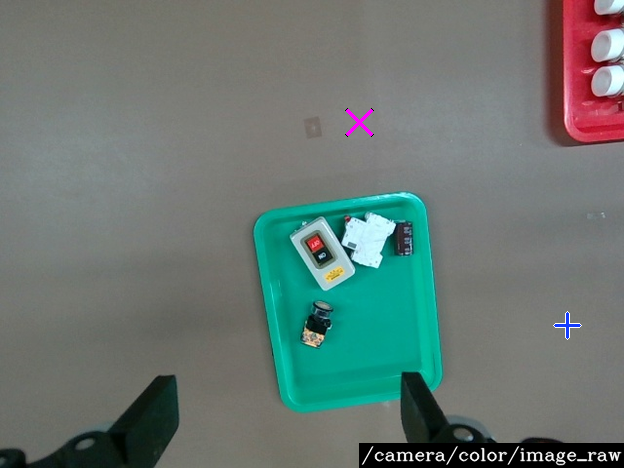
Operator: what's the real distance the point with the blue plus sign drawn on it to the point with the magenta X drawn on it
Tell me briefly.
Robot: Around 48.2 centimeters.
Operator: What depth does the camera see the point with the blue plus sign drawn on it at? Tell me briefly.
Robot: 62.5 centimeters from the camera.
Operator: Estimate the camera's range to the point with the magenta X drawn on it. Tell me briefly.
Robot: Roughly 57.2 centimeters from the viewpoint.
